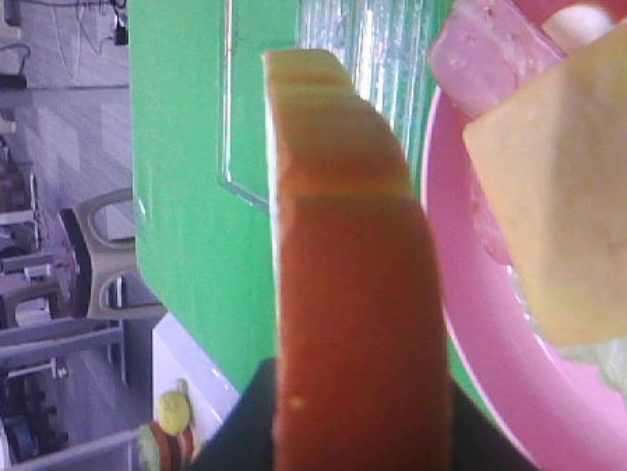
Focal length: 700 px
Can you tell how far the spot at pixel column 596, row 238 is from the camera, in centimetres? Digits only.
22.2

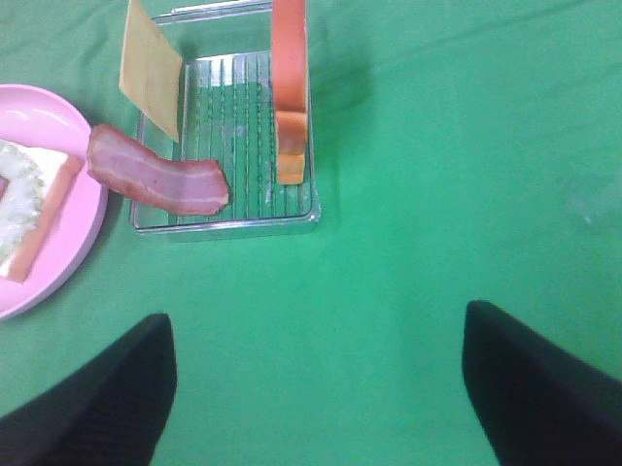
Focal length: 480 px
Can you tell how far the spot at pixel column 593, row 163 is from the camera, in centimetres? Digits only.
36.5

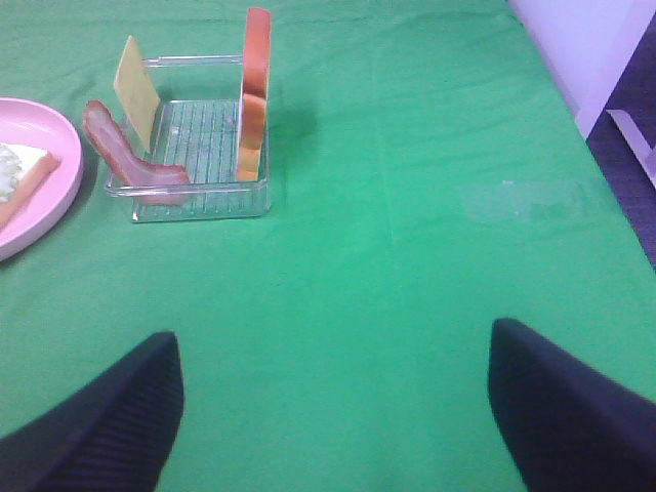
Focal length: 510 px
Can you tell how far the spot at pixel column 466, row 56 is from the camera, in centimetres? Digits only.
62.6

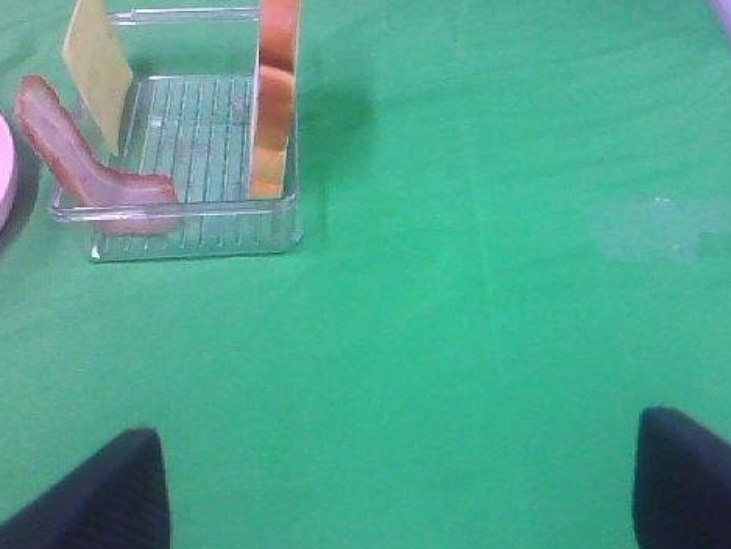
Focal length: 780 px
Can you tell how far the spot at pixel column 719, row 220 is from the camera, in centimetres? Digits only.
47.6

